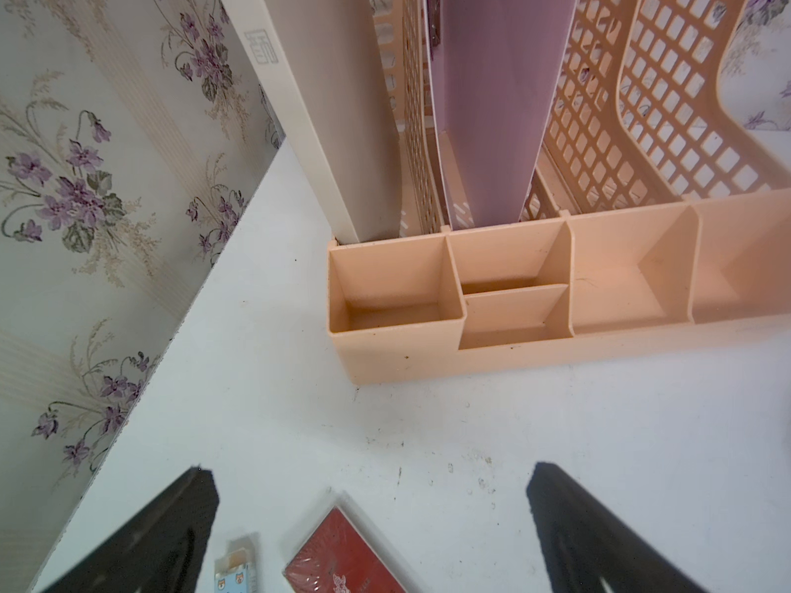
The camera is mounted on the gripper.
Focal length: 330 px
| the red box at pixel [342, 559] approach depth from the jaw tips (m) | 0.052 |
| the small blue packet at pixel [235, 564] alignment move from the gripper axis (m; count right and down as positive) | -0.093, 0.165 |
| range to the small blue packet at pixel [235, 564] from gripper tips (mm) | 198 |
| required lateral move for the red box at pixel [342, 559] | left |
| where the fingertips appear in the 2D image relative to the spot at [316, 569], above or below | above |
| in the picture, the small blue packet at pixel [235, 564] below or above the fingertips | below |
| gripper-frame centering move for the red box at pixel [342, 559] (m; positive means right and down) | -0.019, 0.144 |
